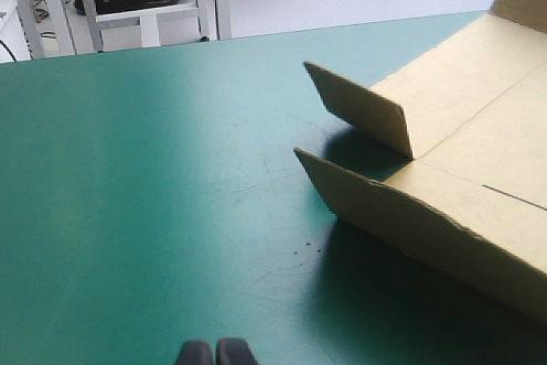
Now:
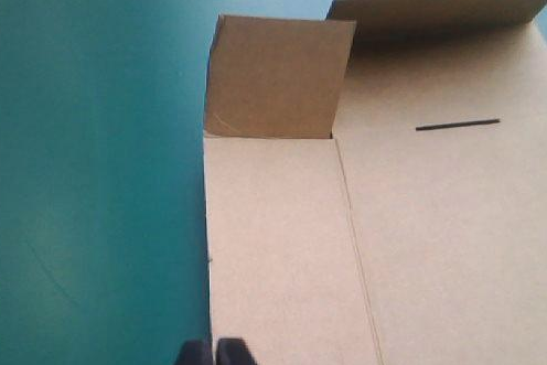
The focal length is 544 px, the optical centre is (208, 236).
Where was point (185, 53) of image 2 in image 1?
[176, 125]
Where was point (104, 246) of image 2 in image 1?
[93, 244]
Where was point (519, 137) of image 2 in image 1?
[451, 171]
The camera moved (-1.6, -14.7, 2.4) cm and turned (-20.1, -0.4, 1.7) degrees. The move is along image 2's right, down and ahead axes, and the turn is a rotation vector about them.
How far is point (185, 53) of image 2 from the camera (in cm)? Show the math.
In image 1: (176, 125)
Lens distortion: small
Corrected for the turn = (176, 125) rotated by (20.1, 0.4, -1.7) degrees = (168, -98)
Parallax in y = -98 - 53 = -151 px
Pixels from centre = -98 - 236 = -334 px
Depth = (focal length × move down - pixels from centre × move ahead) / parallax = (544 × (-14.7) - (-334) × 2.4) / (-151) = (-7996.8 - (-801.6)) / (-151) = -7195.2 / (-151) = 47.7 cm
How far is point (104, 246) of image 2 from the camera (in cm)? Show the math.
In image 1: (93, 244)
Lens distortion: small
Corrected for the turn = (93, 244) rotated by (20.1, 0.4, -1.7) degrees = (88, 50)
Parallax in y = 50 - 246 = -196 px
Pixels from centre = 50 - 236 = -186 px
Depth = (focal length × move down - pixels from centre × move ahead) / parallax = (544 × (-14.7) - (-186) × 2.4) / (-196) = (-7996.8 - (-446.4)) / (-196) = -7550.4 / (-196) = 38.5 cm
